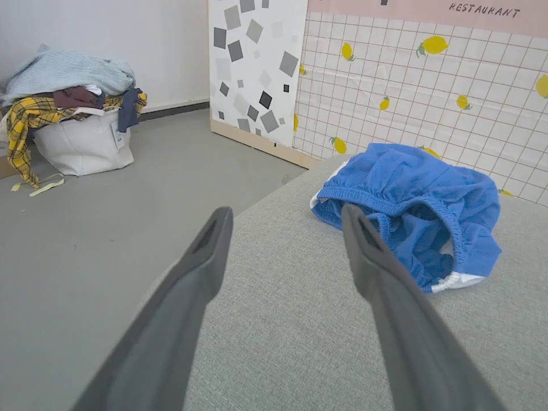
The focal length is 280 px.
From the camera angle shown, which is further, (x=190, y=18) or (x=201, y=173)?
(x=190, y=18)

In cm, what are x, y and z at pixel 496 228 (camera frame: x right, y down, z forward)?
(28.7, 3.0, 35.1)

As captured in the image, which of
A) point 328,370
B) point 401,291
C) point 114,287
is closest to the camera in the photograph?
point 401,291

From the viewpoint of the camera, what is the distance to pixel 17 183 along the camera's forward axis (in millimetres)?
1074

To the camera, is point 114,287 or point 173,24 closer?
point 114,287

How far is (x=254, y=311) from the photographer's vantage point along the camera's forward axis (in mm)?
251

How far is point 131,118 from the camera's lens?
111.2 centimetres

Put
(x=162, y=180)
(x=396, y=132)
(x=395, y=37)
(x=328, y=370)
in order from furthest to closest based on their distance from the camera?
(x=162, y=180) → (x=396, y=132) → (x=395, y=37) → (x=328, y=370)

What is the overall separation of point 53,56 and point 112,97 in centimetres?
23.0

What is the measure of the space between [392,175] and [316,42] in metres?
0.903

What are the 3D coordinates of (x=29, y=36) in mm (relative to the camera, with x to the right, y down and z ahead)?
(-1035, -715, 1107)

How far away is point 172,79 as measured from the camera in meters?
1.671

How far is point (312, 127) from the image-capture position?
1.164 m

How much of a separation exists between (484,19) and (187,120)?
153.8cm

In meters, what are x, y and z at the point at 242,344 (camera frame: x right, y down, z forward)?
(-0.026, 0.112, 0.228)

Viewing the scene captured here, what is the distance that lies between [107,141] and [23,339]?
75.1 cm

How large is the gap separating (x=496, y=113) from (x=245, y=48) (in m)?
0.975

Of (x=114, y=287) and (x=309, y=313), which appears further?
(x=114, y=287)

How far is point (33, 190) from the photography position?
1040 mm

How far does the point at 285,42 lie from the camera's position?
42.21 inches

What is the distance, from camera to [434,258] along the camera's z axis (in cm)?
25.4

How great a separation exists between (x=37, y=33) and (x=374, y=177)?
1558mm

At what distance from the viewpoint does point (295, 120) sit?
3.926ft
